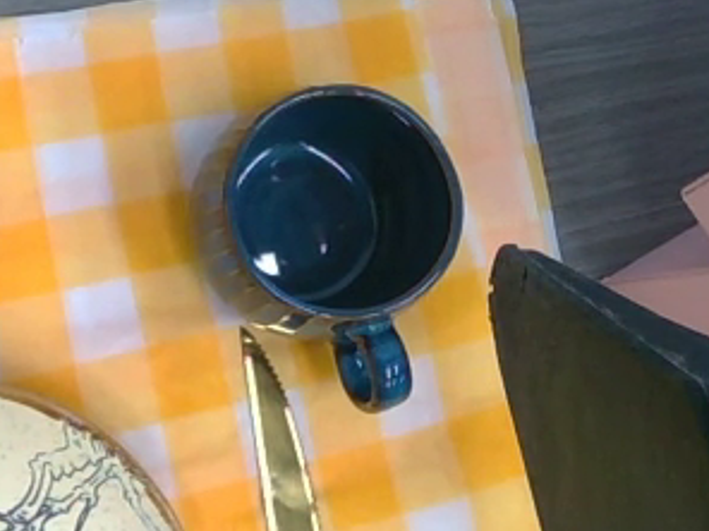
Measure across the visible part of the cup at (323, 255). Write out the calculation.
True size ≈ 8.2 cm
Opposite edges: (269, 328), (423, 121)
Apparent size = √((423 - 269)² + (328 - 121)²) = 258 px
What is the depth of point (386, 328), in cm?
29.2
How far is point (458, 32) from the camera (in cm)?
37.4
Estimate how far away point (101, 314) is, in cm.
32.6
